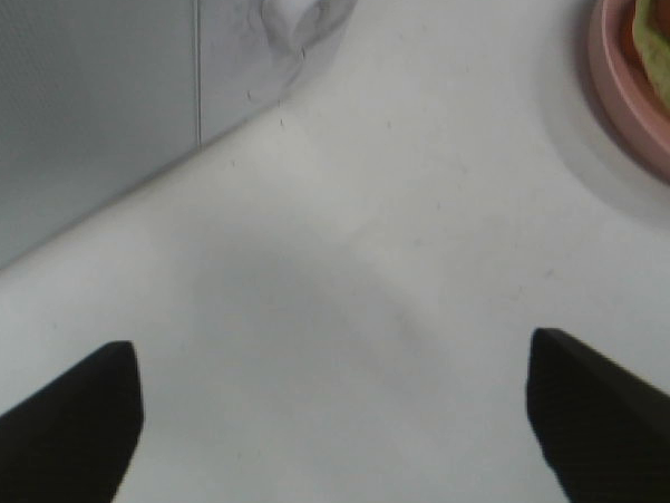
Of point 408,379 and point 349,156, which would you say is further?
point 349,156

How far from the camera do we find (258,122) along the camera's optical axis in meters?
0.310

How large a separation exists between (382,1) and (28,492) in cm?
34.6

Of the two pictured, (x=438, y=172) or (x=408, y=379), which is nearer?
(x=408, y=379)

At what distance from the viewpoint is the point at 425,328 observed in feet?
0.992

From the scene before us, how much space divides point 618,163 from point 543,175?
0.184 ft

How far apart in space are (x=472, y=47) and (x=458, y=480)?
0.262 m

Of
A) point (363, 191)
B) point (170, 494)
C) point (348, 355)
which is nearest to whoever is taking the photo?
point (170, 494)

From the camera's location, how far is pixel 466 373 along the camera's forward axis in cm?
30.1

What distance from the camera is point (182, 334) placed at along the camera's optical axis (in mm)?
272

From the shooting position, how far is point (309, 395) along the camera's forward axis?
0.279 meters

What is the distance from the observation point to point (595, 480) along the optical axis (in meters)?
0.098

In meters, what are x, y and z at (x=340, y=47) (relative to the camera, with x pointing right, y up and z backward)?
(0.003, 0.126, -0.337)

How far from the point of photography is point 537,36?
0.374 meters

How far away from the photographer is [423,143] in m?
0.332

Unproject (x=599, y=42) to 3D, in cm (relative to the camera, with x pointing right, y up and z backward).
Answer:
(17.2, 13.6, -35.7)

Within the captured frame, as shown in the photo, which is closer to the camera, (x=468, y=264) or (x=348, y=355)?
(x=348, y=355)

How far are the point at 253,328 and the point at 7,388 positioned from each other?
112 millimetres

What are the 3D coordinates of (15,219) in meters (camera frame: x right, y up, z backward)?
(-0.134, 0.014, -0.232)

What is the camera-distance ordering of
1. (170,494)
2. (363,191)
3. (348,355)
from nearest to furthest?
(170,494)
(348,355)
(363,191)

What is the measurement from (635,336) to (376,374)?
0.526ft

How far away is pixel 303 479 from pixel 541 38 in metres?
0.315

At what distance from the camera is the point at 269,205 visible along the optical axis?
29.9cm
